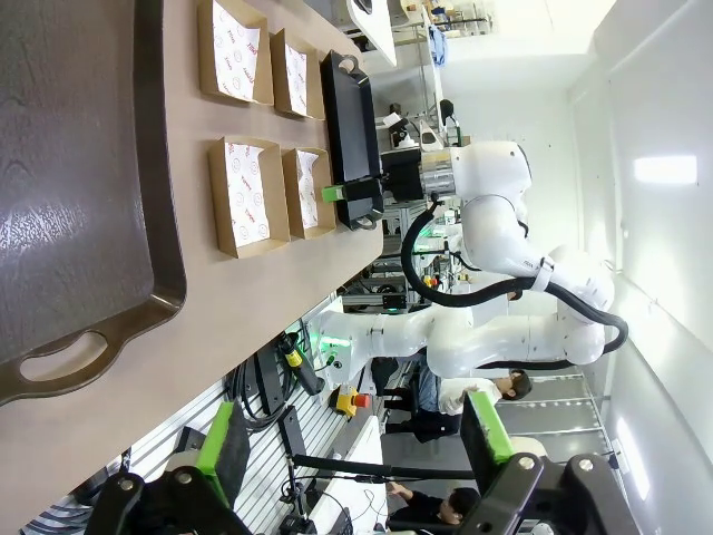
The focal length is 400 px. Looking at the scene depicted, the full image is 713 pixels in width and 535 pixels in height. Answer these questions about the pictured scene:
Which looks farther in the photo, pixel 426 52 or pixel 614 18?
pixel 426 52

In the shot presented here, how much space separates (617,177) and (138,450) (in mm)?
4188

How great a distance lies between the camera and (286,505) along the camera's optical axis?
82.9cm

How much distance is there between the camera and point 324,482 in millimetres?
988

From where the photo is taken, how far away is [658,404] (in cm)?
249.8

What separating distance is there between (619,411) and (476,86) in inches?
158.09

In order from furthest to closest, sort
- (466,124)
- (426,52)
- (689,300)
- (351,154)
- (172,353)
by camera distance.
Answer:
(466,124) → (426,52) → (689,300) → (351,154) → (172,353)

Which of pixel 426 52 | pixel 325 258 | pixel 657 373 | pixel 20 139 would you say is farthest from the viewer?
pixel 426 52

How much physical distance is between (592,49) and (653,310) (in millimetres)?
2793

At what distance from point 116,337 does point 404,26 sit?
4.41m

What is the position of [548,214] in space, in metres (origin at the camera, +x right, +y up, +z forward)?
(2.500, 0.759, 4.810)

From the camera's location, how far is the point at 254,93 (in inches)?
20.50

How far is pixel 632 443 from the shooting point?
9.554ft

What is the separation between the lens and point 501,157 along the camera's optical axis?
1.968ft

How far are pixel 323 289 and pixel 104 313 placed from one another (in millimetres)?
473

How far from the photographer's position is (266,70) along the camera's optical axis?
0.53 metres

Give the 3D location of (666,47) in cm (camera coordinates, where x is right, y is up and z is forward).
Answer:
(216.7, 157.5, 187.2)

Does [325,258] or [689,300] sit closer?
[325,258]

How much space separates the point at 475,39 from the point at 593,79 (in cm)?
139.8

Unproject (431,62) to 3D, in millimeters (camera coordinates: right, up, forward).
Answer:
(712, 1987, 3424)

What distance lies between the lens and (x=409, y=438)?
370.8 cm

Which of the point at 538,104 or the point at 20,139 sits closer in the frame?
the point at 20,139

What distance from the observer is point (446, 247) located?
10.006 ft
